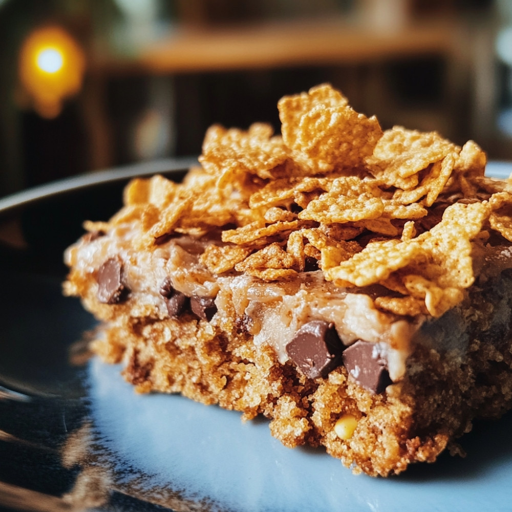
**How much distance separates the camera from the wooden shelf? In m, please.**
1.85 m.

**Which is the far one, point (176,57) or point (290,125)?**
Point (176,57).

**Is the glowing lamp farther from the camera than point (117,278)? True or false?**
True.

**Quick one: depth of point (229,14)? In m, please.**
2.06 m.

